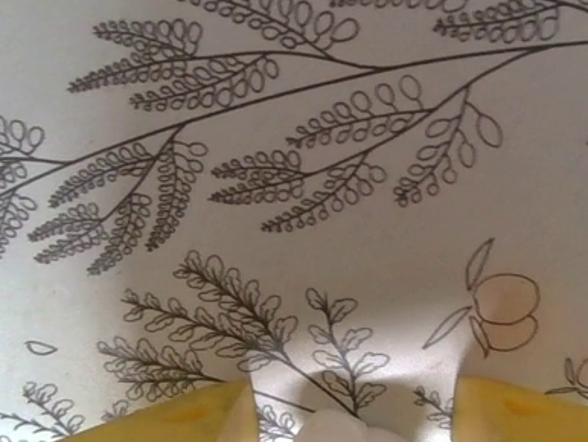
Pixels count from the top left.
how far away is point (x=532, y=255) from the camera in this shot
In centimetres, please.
8.1 cm.
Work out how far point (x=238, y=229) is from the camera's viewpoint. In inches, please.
3.2 in.
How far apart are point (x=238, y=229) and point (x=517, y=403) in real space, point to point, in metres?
0.045 m.
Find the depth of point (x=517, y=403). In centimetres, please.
8.0 cm.
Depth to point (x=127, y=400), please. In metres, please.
0.097 m.
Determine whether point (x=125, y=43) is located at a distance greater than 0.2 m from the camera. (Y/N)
N.
